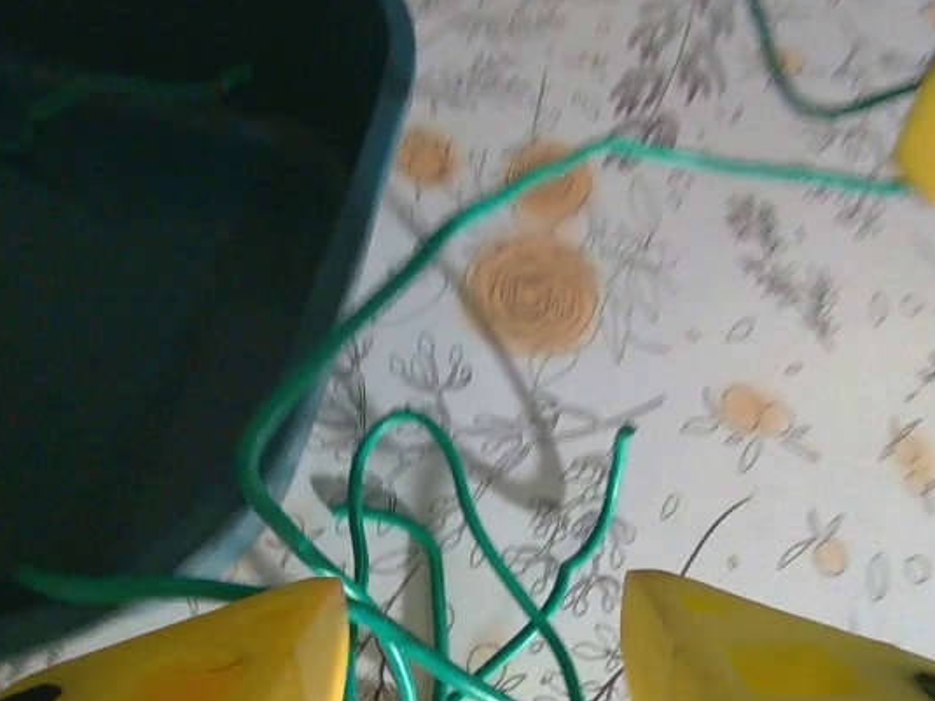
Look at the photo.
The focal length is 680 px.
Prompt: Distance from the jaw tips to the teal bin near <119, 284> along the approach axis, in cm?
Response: Approx. 9.8 cm

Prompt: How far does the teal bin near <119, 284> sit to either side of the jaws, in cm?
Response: 9.5 cm left

